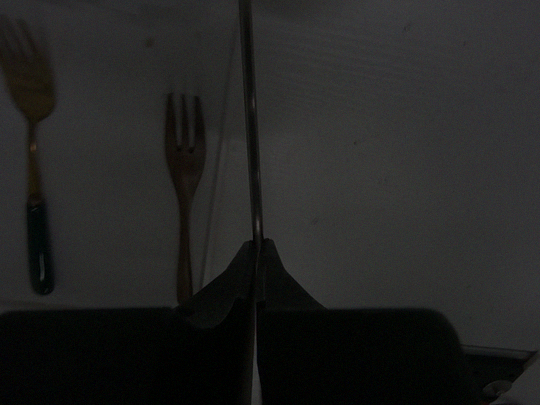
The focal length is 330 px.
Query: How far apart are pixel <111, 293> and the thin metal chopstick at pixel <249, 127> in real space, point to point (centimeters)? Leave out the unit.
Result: 17.5
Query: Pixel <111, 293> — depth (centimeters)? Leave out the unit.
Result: 26.1
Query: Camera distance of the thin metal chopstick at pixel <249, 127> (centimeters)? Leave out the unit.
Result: 19.2
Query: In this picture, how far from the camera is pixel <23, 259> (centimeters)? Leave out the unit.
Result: 23.8
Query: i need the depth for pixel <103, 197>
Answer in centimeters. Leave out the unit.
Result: 21.4
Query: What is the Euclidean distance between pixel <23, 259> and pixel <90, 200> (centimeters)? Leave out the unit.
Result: 7.9
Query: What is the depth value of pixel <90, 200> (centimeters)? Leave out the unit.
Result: 21.5
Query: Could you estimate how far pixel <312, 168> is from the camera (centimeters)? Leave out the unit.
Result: 21.0
